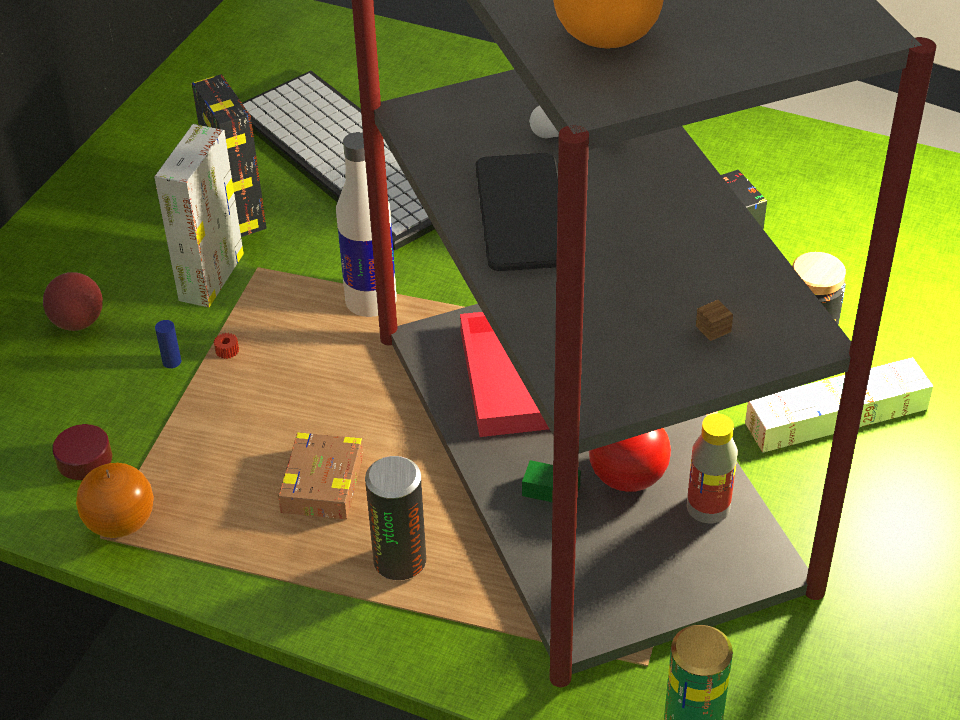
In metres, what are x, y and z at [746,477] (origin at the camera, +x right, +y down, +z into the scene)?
(0.275, 0.121, 1.749)

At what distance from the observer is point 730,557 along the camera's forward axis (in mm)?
1676

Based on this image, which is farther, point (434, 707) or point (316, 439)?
point (316, 439)

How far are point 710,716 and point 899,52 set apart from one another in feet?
2.006

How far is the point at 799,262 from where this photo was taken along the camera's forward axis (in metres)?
1.800

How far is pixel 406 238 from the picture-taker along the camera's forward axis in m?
2.039

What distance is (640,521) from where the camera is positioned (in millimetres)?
1710

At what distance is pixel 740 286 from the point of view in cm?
149.6

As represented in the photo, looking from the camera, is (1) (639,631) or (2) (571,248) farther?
(1) (639,631)

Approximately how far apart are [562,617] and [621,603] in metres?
0.139

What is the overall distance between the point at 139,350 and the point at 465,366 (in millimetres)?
375

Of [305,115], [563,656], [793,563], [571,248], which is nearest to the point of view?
[571,248]

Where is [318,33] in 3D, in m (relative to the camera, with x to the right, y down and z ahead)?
(-0.226, -0.456, 2.370)

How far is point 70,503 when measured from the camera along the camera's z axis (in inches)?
69.58

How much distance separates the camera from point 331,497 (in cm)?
172.7

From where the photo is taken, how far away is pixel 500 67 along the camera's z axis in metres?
2.304

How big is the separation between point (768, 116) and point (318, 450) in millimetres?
814
